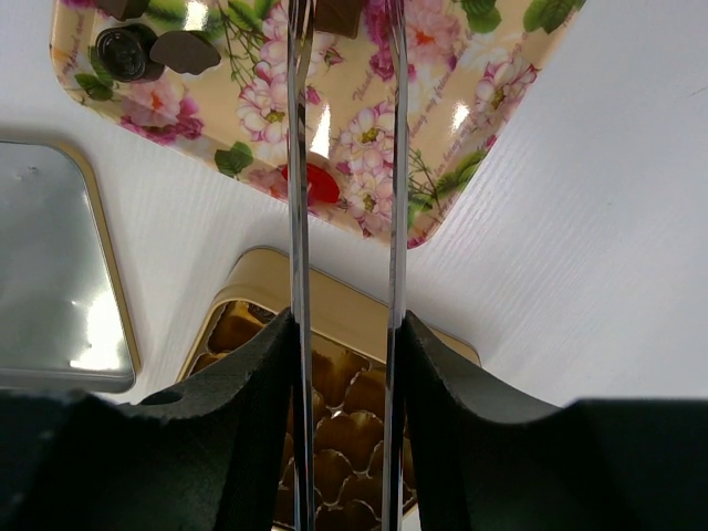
Query: Robot, is the chocolate at pixel (185, 52) under 8 centimetres from your finger tips? (yes/no)
Result: No
Query: Euclidean distance, fingertips → the tray at pixel (478, 52) (cm)?
Result: The tray at pixel (478, 52) sits 14.9 centimetres from the gripper's fingertips.
